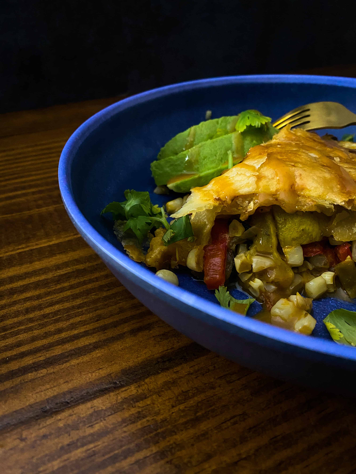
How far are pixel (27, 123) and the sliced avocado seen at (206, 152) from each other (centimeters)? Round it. 17 centimeters
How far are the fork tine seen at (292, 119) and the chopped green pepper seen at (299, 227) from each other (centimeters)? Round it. 9 centimeters
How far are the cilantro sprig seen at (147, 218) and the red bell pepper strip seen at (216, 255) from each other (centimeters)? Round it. 4 centimeters
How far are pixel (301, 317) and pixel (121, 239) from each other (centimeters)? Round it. 9 centimeters
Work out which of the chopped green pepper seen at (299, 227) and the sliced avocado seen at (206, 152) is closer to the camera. The chopped green pepper
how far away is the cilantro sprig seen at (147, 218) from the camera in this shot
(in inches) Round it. 11 inches
